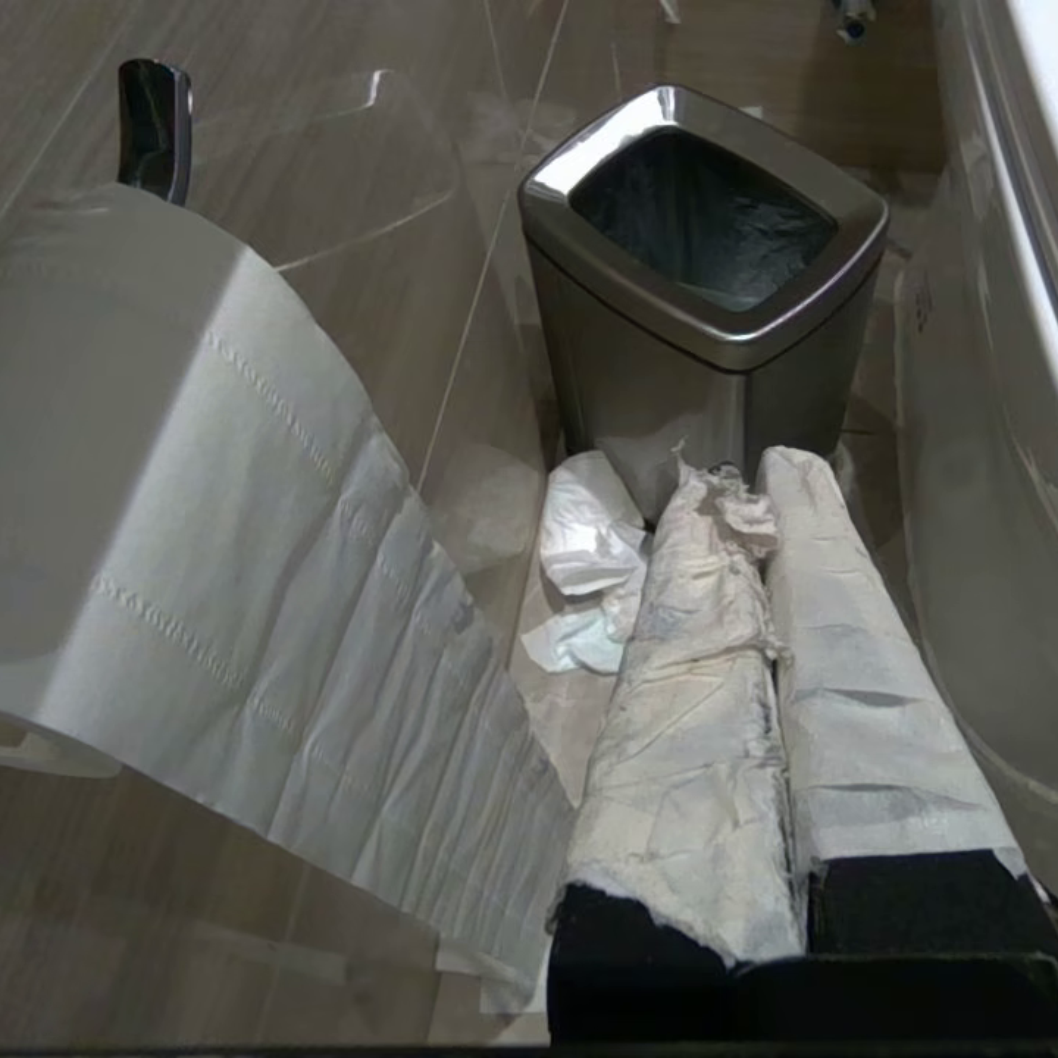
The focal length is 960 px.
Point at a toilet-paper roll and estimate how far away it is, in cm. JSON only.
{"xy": [116, 556], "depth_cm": 16.1}
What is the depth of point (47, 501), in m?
0.159
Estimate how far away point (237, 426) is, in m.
0.186
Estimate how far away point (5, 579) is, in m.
0.153
